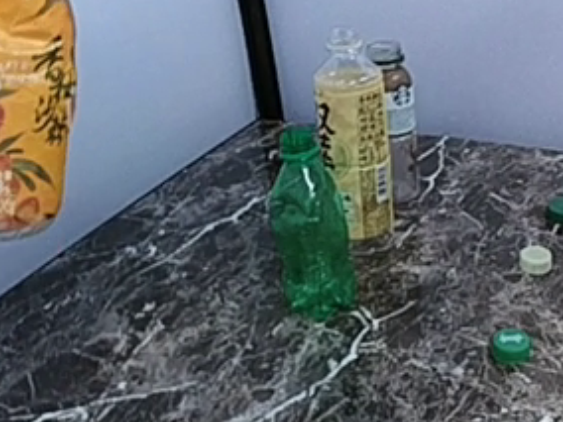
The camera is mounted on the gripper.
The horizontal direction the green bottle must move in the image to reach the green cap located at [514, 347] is right.
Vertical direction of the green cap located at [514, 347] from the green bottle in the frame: down
